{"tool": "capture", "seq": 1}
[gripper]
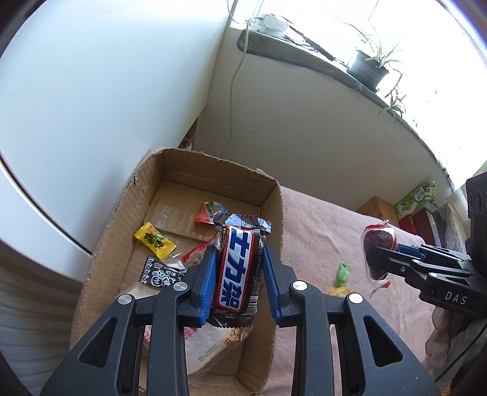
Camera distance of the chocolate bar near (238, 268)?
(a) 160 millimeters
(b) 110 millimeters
(b) 110 millimeters
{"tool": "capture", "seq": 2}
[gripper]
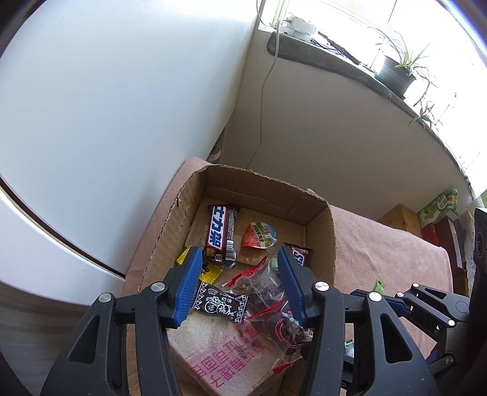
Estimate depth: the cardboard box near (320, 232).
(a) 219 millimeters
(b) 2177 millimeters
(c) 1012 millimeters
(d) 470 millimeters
(a) 219 millimeters
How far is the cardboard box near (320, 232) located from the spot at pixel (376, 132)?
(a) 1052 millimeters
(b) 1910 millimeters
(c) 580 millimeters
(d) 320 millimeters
(c) 580 millimeters
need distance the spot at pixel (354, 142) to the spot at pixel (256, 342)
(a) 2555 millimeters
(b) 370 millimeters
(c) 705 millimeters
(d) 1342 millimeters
(c) 705 millimeters
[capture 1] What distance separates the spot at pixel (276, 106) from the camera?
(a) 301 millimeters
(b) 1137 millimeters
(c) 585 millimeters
(c) 585 millimeters
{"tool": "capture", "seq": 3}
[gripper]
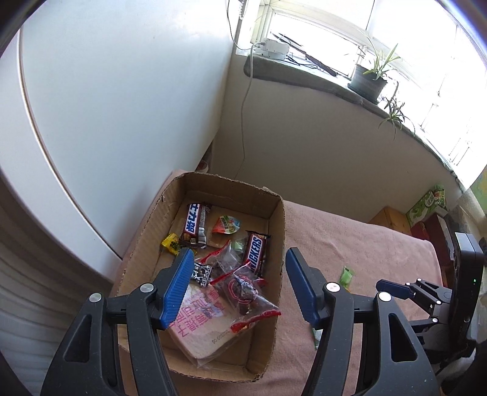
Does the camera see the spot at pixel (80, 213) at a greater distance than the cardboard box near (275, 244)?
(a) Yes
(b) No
(b) No
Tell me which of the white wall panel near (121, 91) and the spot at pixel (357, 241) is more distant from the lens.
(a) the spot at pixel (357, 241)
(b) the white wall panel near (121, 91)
(a) the spot at pixel (357, 241)
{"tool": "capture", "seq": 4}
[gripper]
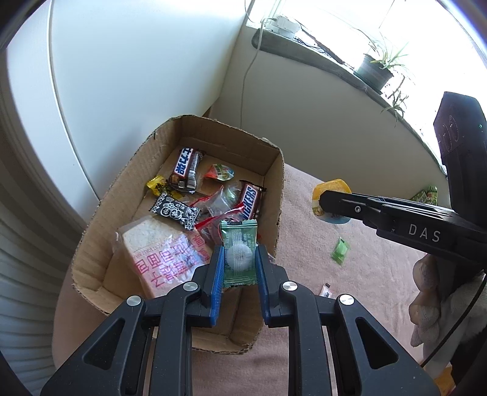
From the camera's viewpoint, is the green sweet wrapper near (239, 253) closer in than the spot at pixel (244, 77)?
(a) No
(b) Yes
(b) Yes
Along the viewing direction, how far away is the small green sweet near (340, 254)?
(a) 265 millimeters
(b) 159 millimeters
(a) 265 millimeters
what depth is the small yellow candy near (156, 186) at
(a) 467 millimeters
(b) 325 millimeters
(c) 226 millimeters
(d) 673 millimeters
(c) 226 millimeters
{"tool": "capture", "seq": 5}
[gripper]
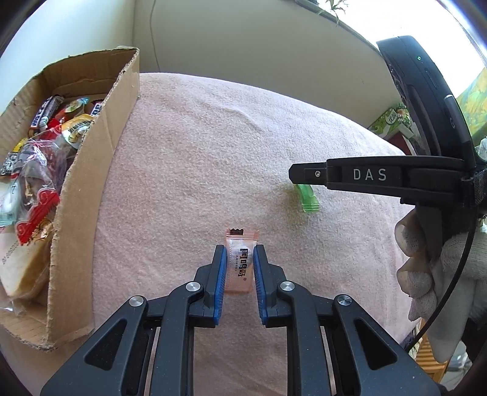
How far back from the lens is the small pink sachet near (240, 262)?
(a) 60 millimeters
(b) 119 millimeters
(b) 119 millimeters
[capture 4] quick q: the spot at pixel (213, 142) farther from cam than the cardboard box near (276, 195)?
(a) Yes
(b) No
(a) Yes
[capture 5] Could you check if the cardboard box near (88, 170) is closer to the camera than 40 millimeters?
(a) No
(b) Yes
(a) No
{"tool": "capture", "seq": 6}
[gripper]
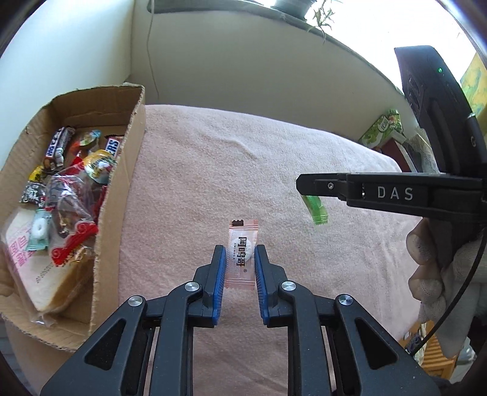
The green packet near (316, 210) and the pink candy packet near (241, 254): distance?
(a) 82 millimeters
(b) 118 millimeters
(a) 82 millimeters
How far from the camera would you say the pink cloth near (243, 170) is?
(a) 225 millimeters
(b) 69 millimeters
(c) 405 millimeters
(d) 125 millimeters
(a) 225 millimeters
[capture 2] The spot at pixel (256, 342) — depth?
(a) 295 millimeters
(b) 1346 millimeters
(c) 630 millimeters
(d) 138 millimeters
(d) 138 millimeters
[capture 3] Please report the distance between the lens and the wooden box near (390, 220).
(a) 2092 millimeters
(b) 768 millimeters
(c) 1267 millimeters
(b) 768 millimeters
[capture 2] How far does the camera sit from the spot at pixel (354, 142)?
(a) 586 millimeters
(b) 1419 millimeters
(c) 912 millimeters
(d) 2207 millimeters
(a) 586 millimeters
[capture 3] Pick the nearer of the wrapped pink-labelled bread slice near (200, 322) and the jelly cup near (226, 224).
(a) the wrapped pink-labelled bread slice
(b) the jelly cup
(a) the wrapped pink-labelled bread slice
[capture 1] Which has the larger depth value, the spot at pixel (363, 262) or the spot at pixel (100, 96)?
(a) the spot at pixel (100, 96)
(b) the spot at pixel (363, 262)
(b) the spot at pixel (363, 262)
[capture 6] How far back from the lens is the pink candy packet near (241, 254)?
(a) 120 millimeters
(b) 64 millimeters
(a) 120 millimeters
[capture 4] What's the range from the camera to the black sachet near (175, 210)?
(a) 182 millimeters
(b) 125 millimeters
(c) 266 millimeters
(a) 182 millimeters
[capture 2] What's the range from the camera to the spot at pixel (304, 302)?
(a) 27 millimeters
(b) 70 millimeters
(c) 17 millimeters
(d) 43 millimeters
(b) 70 millimeters
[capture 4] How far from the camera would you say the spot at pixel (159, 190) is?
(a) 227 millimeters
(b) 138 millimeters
(a) 227 millimeters
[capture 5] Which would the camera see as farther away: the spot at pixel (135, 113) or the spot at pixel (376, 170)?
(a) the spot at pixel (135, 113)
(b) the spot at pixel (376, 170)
(a) the spot at pixel (135, 113)
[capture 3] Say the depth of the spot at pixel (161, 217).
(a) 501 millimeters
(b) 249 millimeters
(b) 249 millimeters
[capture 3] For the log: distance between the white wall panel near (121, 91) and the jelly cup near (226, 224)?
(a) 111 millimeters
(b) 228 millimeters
(b) 228 millimeters
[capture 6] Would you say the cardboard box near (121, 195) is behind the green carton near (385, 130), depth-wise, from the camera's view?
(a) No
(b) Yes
(a) No
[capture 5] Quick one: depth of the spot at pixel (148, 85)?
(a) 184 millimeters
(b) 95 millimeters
(a) 184 millimeters
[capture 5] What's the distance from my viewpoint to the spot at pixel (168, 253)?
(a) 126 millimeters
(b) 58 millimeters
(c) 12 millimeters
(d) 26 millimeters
(a) 126 millimeters
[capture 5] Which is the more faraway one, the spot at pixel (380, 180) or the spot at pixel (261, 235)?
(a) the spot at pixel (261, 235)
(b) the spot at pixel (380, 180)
(a) the spot at pixel (261, 235)
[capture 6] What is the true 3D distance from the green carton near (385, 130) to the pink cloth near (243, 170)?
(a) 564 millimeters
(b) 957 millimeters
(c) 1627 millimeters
(b) 957 millimeters
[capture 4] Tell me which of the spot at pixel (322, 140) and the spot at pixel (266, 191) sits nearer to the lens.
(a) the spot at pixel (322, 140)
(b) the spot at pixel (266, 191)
(b) the spot at pixel (266, 191)
